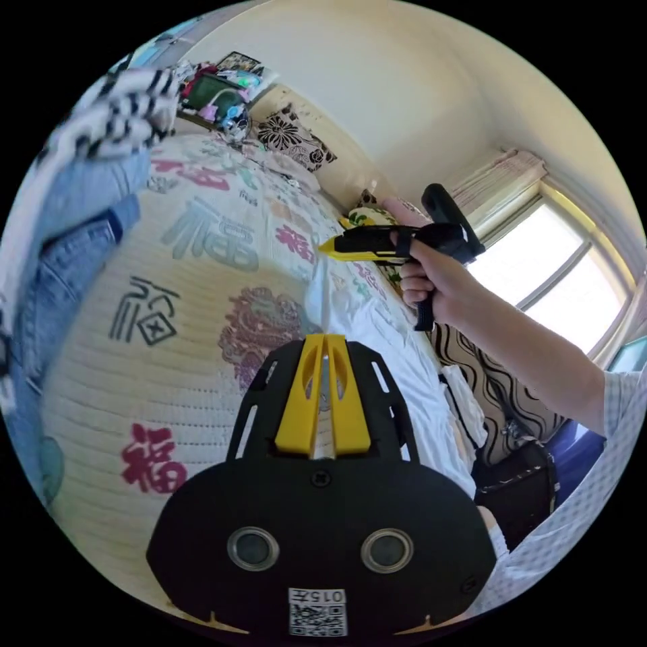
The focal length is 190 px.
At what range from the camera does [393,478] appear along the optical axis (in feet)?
0.14

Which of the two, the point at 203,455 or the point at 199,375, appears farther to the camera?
the point at 199,375

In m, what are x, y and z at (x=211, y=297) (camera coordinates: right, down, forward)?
(-0.117, -0.034, 0.172)

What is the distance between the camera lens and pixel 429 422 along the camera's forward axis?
0.36 m

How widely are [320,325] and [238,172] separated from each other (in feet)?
1.69

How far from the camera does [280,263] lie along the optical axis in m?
0.30

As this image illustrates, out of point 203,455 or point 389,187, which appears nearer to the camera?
point 203,455

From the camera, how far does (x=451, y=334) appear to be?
101.6cm

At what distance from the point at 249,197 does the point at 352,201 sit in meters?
1.56

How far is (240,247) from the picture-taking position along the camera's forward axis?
0.832 feet

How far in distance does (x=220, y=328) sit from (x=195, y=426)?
91mm

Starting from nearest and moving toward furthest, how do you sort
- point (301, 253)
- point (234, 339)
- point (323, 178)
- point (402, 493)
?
point (402, 493), point (234, 339), point (301, 253), point (323, 178)

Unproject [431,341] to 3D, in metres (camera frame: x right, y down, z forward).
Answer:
(0.649, 0.068, 1.063)

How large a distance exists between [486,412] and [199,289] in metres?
1.24

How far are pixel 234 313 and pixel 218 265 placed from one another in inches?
2.82

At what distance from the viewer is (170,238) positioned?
0.16m

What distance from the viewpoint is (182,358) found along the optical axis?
0.12m

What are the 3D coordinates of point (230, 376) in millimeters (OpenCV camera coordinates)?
(-82, 39, 147)

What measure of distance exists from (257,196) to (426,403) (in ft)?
2.30

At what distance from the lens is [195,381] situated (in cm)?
12.2

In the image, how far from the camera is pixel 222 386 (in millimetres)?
137

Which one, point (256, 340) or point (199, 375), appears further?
point (256, 340)

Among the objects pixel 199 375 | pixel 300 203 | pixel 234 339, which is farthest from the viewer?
pixel 300 203
